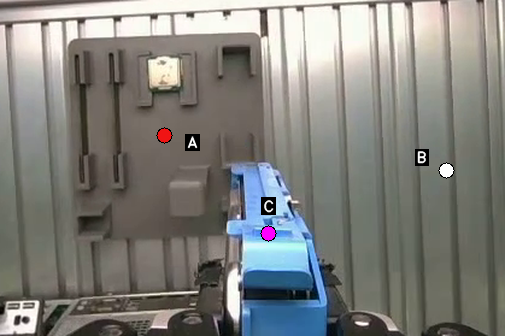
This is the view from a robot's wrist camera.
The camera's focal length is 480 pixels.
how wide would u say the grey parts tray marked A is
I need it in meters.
0.206
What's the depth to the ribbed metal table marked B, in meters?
0.523
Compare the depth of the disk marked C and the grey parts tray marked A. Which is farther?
grey parts tray
